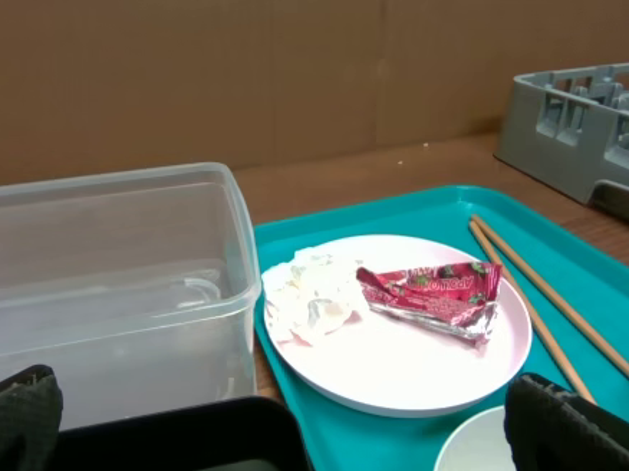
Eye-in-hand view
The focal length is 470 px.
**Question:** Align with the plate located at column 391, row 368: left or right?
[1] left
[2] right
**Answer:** [2] right

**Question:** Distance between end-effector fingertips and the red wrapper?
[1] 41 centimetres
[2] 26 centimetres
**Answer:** [2] 26 centimetres

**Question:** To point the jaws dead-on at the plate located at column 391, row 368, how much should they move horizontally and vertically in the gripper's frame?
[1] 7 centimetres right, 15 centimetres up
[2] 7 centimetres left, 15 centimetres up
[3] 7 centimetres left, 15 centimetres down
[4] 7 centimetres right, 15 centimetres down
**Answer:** [4] 7 centimetres right, 15 centimetres down

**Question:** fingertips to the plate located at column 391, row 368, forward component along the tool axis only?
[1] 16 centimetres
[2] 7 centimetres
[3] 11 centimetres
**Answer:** [1] 16 centimetres

